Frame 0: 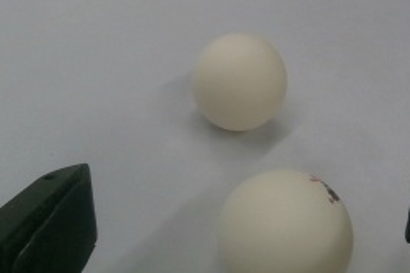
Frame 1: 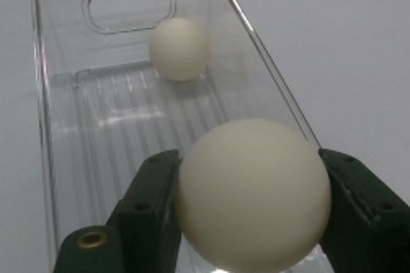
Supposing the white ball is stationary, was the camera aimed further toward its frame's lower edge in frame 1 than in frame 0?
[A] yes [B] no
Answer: A
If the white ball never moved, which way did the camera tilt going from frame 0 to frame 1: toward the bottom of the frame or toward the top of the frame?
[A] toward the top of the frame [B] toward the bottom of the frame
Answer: B
